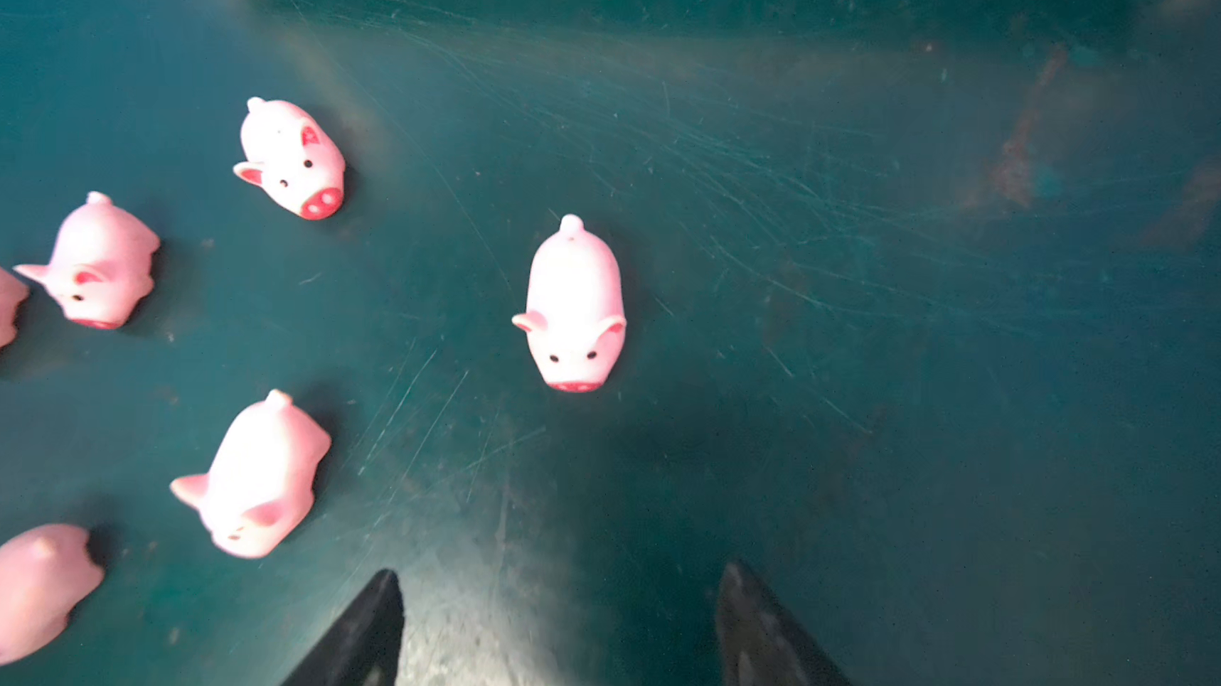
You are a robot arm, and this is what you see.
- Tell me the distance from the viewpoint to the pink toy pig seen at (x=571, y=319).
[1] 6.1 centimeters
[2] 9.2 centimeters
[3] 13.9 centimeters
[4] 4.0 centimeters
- [3]
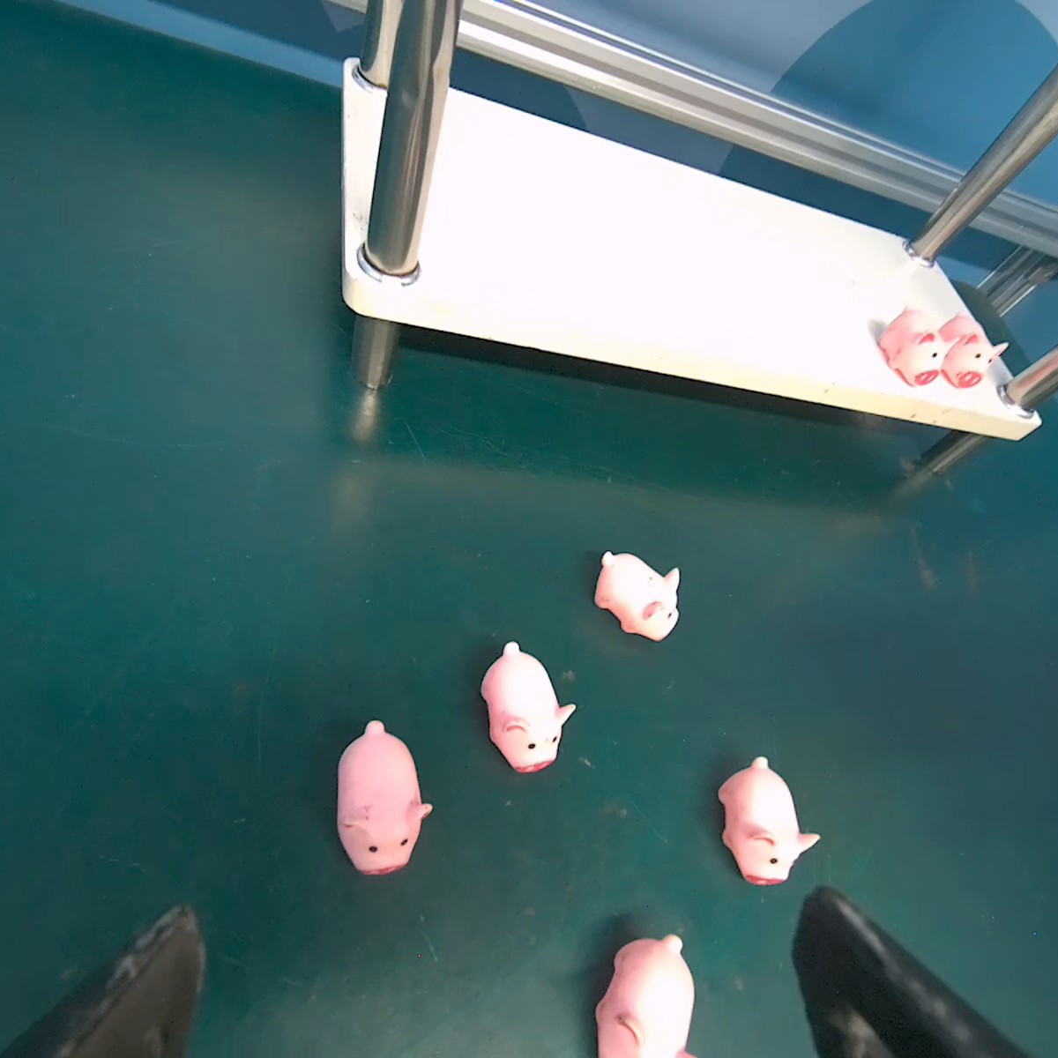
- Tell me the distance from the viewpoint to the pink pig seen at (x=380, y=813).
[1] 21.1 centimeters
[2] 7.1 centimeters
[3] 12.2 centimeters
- [1]
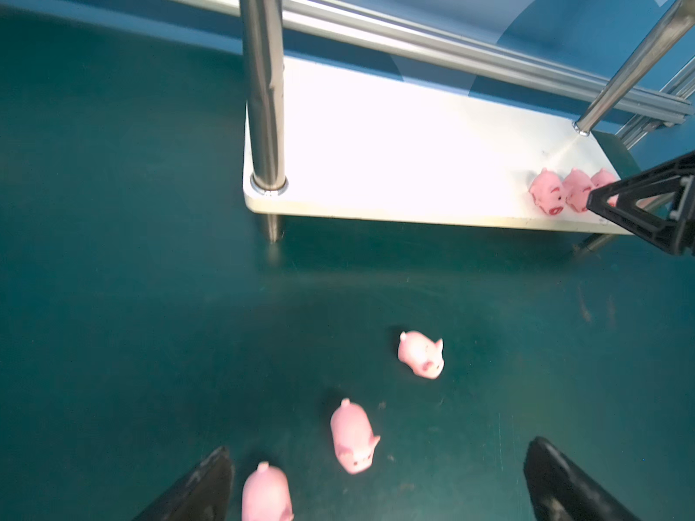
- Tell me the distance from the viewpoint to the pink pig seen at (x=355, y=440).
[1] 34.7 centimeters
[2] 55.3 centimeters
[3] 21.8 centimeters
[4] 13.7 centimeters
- [3]
